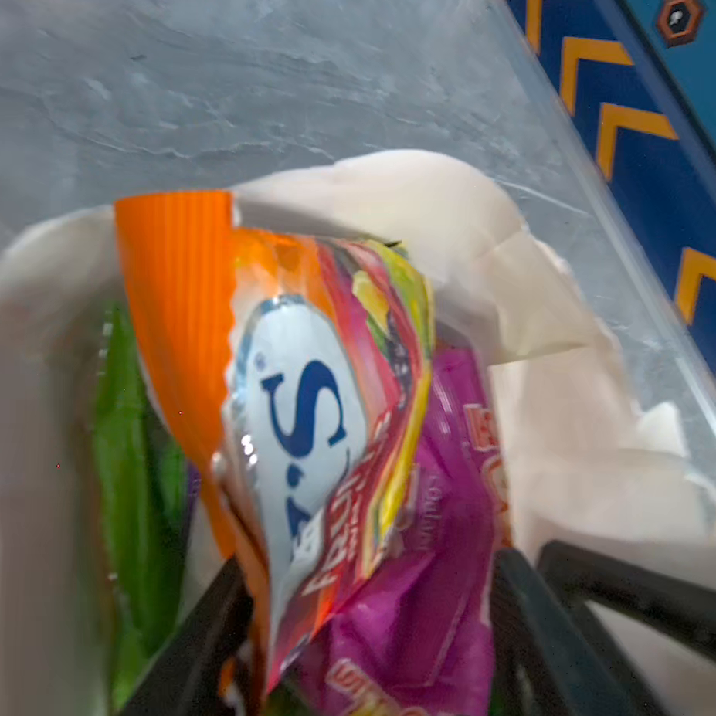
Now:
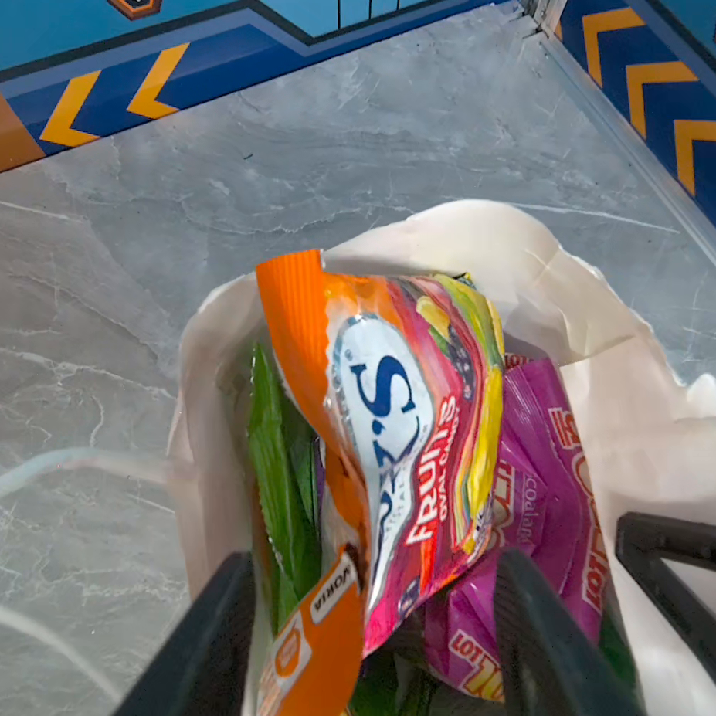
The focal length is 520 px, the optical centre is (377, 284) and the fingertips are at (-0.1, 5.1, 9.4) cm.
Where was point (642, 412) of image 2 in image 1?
[582, 431]
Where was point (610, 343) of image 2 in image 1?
[554, 347]
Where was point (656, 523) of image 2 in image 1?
[586, 561]
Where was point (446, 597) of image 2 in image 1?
[331, 623]
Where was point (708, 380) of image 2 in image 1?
[664, 409]
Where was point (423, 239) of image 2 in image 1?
[353, 192]
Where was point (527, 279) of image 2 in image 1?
[466, 257]
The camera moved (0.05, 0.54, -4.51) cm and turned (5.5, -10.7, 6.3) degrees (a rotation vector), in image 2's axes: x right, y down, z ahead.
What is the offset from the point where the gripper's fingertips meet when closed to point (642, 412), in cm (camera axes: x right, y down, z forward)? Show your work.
Match in image 1: (582, 431)
Lens distortion: small
Without the rotation = (582, 431) rotated by (-5.5, 10.7, -6.3) degrees = (735, 473)
Parallax in x = 735 − 642 = 93 px
Pixels from centre = 735 − 377 = 358 px
Depth = (focal length × move right − pixels from centre × move ahead) ÷ parallax = (520 × 0.05 − 358 × (-4.51)) ÷ 93 = (26 − (-1614.58)) ÷ 93 = 1640.58 ÷ 93 = 17.6 cm
Right of the camera ≈ 9.0 cm
Down from the camera ≈ 4.0 cm
From the fingertips = (right, down, depth) − fingertips = (9.0, 4.0, 17.6) − (-0.1, 5.1, 9.4) = (9.1, -1.1, 8.2) cm
Would closing now pinch that exact spot? no
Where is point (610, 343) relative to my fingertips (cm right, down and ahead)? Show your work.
Match in image 1: (554, 347)
Lens distortion: small
Without the rotation = (554, 347) rotated by (-5.5, 10.7, -6.3) degrees = (685, 379)
Parallax in x = 685 − 610 = 75 px
Pixels from centre = 685 − 377 = 308 px
Depth = (focal length × move right − pixels from centre × move ahead) ÷ parallax = (520 × 0.05 − 308 × (-4.51)) ÷ 75 = (26 − (-1389.08)) ÷ 75 = 1415.08 ÷ 75 = 18.9 cm
Right of the camera = (x − centre x) × depth ÷ focal length = (610 − 377) × 18.9 ÷ 520 = 8.5 cm
Down from the camera = (y − centre y) × depth ÷ focal length = (343 − 284) × 18.9 ÷ 520 = 2.1 cm
From the fingertips = (right, down, depth) − fingertips = (8.5, 2.1, 18.9) − (-0.1, 5.1, 9.4) = (8.6, -3.0, 9.5) cm
Would closing now pinch that exact spot? no
